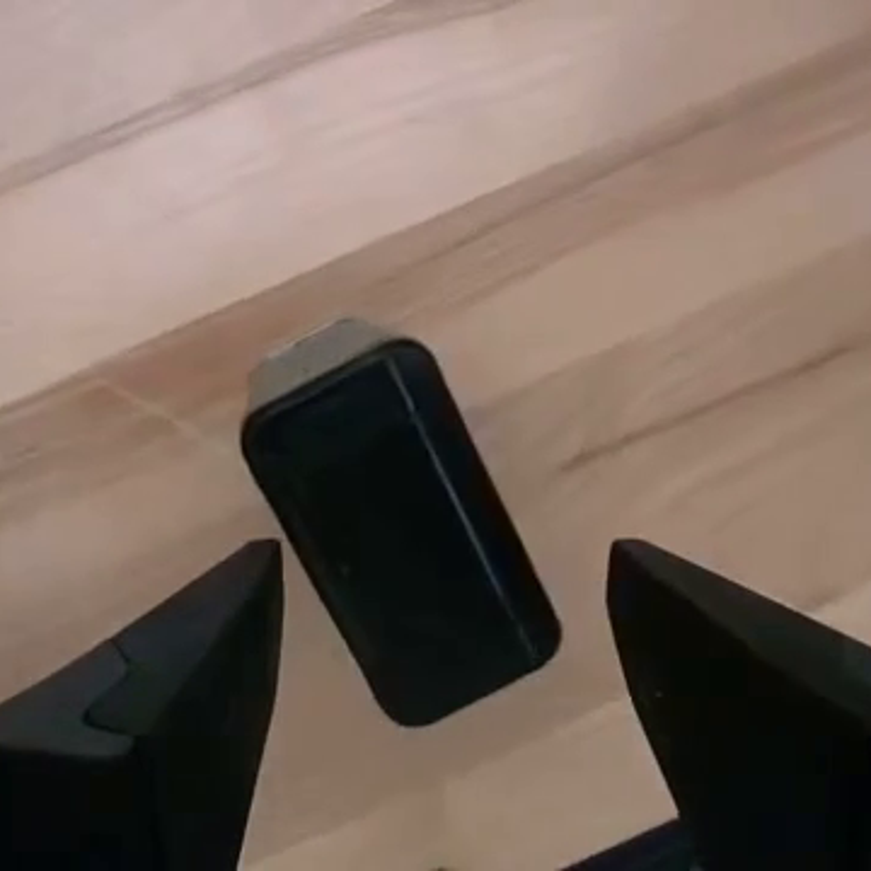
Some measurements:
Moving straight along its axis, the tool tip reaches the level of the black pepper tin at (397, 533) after 0.8 centimetres.
